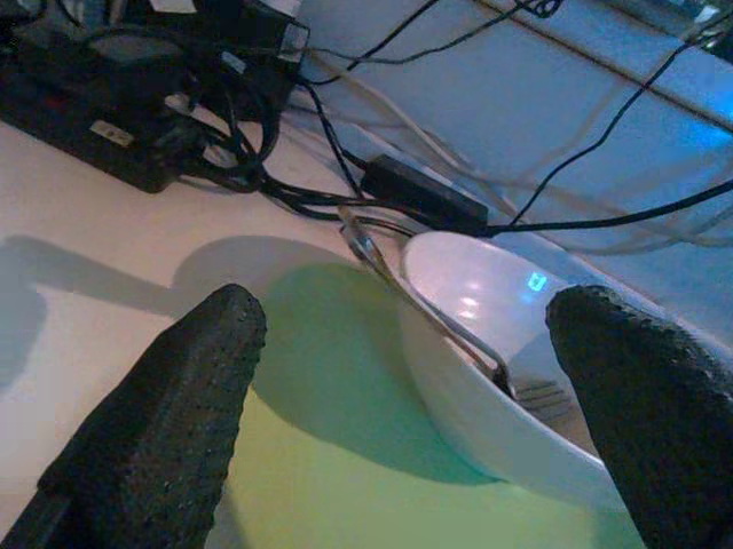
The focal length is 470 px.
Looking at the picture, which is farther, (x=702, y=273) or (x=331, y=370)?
(x=702, y=273)

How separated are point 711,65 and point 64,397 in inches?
19.01

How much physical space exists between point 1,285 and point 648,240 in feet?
1.593

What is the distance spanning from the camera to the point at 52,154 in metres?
0.278

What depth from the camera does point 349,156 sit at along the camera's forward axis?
1.592 feet

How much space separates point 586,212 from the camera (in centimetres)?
44.2

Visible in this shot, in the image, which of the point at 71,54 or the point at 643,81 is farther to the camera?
the point at 643,81

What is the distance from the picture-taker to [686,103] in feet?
1.251

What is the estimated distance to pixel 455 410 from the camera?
0.178m

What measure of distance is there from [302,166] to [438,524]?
0.344m

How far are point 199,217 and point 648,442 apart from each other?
10.95 inches

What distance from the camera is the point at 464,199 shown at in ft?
1.545

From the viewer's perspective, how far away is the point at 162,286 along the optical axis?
23.0cm

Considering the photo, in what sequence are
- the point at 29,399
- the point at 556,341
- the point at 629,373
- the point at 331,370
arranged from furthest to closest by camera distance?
1. the point at 331,370
2. the point at 29,399
3. the point at 556,341
4. the point at 629,373

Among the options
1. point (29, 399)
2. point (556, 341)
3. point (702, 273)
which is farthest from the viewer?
point (702, 273)

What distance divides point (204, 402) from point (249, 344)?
22 mm

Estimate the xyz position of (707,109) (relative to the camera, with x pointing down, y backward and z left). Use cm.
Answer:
(-13.9, -37.8, -27.9)

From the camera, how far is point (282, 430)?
0.590 ft

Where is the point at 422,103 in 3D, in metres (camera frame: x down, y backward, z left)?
(-0.179, -0.475, -0.055)

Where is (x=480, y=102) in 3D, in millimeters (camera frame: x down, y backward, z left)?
(-171, -450, -109)

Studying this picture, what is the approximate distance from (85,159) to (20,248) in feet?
0.320

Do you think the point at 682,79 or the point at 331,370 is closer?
the point at 331,370

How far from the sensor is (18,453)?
5.68 inches
